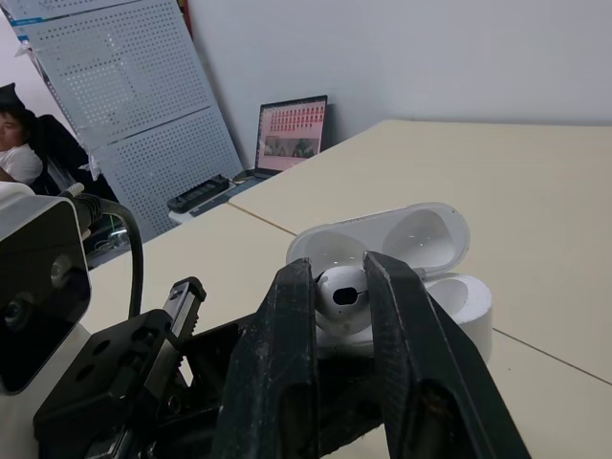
Question: What is the distance between the camera and the surface at (105, 406)?
Answer: It's about 98 millimetres away.

Question: What is the distance between the camera and the surface at (19, 420)?
Answer: It's about 97 millimetres away.

Question: What is the distance between the camera and the surface at (140, 367)?
Answer: It's about 111 millimetres away.

Question: What is the distance between the camera and the surface at (52, 416)?
Answer: It's about 98 millimetres away.

Question: What is the distance between the camera and the surface at (352, 274)?
Answer: It's about 93 millimetres away.

Question: What is the distance between the camera and the surface at (128, 147)?
Answer: It's about 1139 millimetres away.

Question: From this vantage point, how far off is the surface at (58, 397)?
Answer: 101 millimetres.

